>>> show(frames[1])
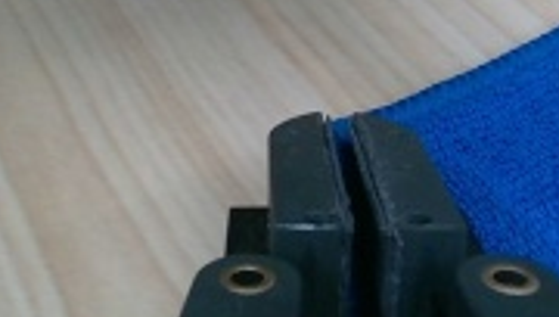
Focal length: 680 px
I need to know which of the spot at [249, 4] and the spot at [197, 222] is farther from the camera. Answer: The spot at [249, 4] is more distant.
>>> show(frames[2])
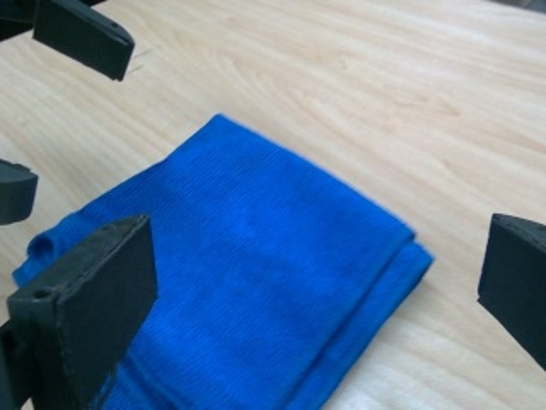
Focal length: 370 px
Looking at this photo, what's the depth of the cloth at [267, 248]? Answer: 18 cm from the camera.
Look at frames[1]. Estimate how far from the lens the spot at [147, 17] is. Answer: I'd say 17 cm.
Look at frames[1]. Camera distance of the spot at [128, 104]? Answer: The camera is 15 cm from the spot at [128, 104].
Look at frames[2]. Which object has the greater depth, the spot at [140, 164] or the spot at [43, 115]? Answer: The spot at [43, 115] is more distant.
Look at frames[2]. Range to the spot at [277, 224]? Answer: Looks like 19 cm.
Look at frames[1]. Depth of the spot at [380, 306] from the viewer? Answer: The camera is 8 cm from the spot at [380, 306].
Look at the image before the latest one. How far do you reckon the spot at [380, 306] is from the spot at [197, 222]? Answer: That's roughly 7 cm.
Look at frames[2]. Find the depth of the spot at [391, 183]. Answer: The spot at [391, 183] sits about 22 cm away.
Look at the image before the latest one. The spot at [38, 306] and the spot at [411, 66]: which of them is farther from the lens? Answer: The spot at [411, 66] is further away.
